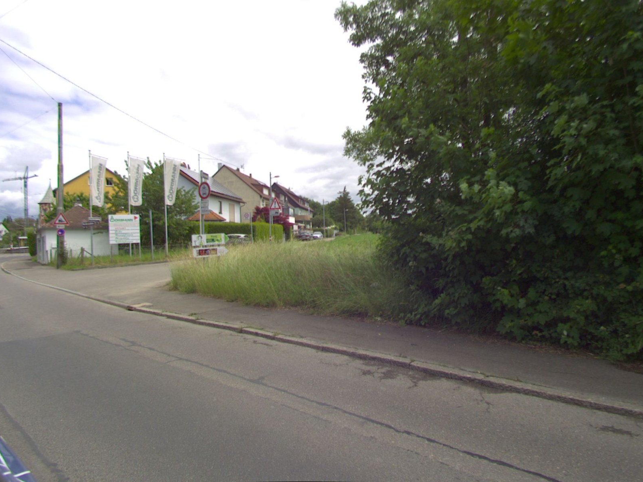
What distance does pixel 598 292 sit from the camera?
500 cm

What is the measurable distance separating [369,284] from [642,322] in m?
5.13

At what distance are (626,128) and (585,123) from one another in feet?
1.74

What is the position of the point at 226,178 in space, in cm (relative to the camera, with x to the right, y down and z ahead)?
(-1412, -889, 5849)

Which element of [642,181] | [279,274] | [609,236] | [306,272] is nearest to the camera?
[642,181]

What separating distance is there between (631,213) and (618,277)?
2.54ft

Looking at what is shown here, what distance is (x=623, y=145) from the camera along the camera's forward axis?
4.35 meters

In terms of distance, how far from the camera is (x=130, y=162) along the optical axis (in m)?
26.5

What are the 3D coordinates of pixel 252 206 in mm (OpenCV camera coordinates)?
(-10024, -4856, 57886)

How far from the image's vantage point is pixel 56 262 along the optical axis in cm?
2560

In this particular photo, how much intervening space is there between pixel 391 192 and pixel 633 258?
3.10m

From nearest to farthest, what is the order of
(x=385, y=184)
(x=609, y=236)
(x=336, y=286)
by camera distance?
(x=609, y=236) → (x=385, y=184) → (x=336, y=286)

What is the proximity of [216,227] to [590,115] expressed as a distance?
1446 inches

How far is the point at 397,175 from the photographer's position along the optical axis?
6687 millimetres

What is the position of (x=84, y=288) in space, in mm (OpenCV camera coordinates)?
(-8563, 1666, 14161)

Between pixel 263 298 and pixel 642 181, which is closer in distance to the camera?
pixel 642 181

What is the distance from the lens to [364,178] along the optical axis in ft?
22.7

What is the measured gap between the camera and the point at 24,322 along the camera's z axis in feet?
26.3

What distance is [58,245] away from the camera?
28983 mm

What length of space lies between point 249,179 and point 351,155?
60.9 m

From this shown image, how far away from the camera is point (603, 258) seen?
17.4ft

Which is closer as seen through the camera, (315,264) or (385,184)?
(385,184)

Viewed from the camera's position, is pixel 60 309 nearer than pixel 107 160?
Yes
